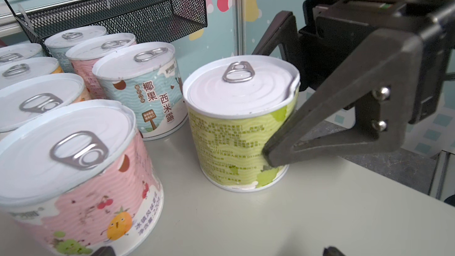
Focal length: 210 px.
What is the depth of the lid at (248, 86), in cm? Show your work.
Physical span: about 7.1 cm
Endpoints: (183, 93), (299, 81)
Apparent span = sqrt((299 - 183)^2 + (93 - 81)^2) = 117 px
Distance from the camera = focal length * physical span / apparent span = 210 * 7.1 / 117 = 12.7 cm
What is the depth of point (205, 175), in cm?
16.0
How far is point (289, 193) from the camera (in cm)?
14.4
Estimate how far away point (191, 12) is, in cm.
55.8
